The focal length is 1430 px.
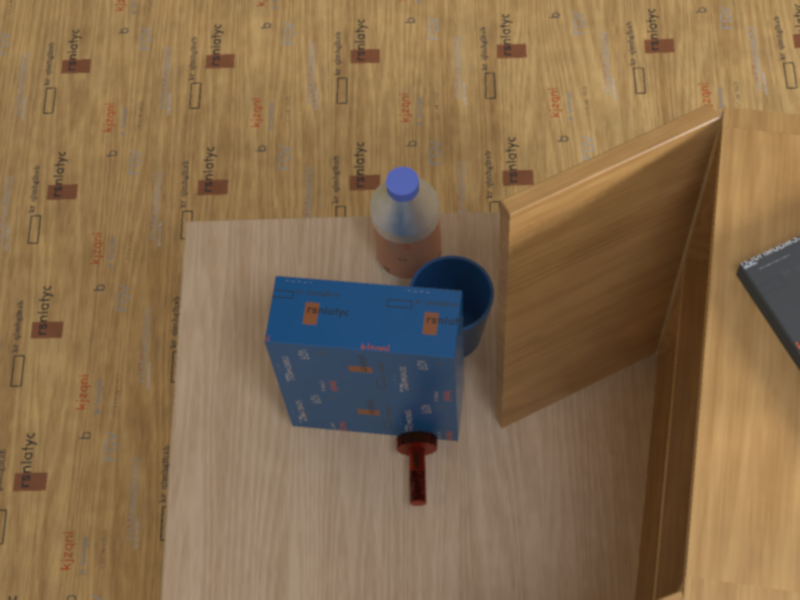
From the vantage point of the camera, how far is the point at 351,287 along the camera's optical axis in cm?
120.7

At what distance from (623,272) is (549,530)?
0.278 meters

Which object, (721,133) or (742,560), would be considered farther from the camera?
(721,133)

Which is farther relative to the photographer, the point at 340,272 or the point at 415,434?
the point at 340,272

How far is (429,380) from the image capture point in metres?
1.224

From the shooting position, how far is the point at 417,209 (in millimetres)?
1324

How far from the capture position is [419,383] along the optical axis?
1.233 meters

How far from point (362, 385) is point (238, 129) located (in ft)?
3.899

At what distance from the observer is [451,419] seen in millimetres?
1302

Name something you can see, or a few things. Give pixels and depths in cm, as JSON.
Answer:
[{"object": "bottle", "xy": [405, 225], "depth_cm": 132.8}]

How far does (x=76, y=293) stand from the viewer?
7.365 ft

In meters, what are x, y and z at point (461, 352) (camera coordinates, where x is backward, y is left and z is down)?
(-1.276, -0.055, 0.047)

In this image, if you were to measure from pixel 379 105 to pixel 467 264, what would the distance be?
1.074 metres

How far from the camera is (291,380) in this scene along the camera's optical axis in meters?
1.261

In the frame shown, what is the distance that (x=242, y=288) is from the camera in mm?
1435

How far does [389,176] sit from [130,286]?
102.7 cm

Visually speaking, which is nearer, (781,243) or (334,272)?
(781,243)

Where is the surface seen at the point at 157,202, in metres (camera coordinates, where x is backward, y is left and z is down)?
(-2.309, 0.391, -0.157)
